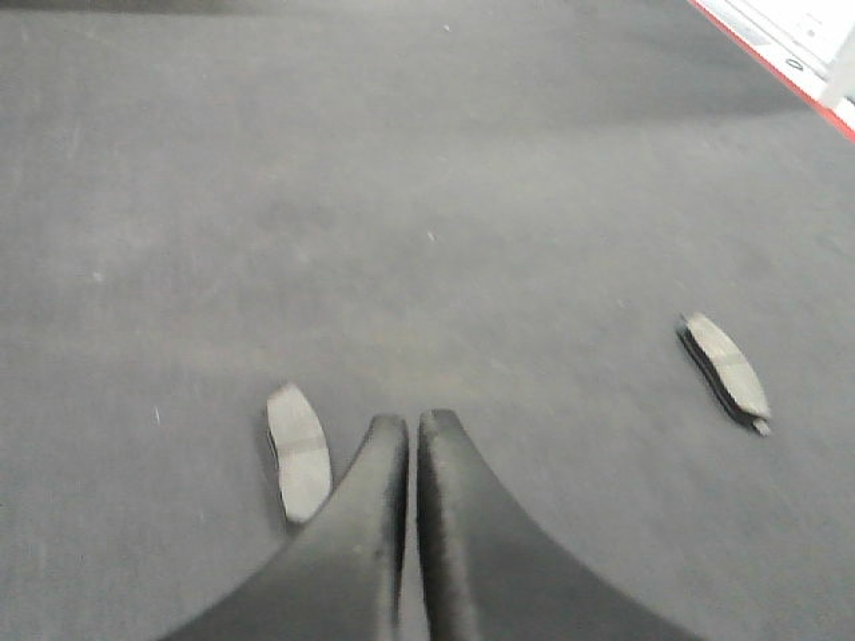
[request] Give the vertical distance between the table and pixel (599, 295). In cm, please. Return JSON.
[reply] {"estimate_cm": 0.0}
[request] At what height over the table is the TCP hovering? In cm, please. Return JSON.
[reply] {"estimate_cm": 29.1}
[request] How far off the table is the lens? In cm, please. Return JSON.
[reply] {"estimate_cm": 39.9}
